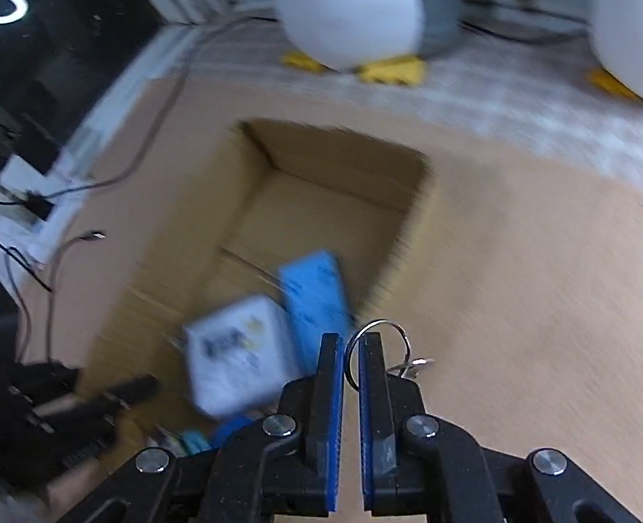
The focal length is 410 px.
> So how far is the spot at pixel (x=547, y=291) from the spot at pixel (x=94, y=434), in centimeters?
Looks like 28.6 centimeters.
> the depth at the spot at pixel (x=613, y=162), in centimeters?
Estimated at 22.4 centimeters.
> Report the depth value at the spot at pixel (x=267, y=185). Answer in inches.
Its depth is about 13.1 inches.
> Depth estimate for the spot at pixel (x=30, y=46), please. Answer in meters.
0.410 meters from the camera.
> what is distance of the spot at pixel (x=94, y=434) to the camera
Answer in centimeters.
20.8 centimeters or so.
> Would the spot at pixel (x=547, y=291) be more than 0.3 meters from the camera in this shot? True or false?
False.
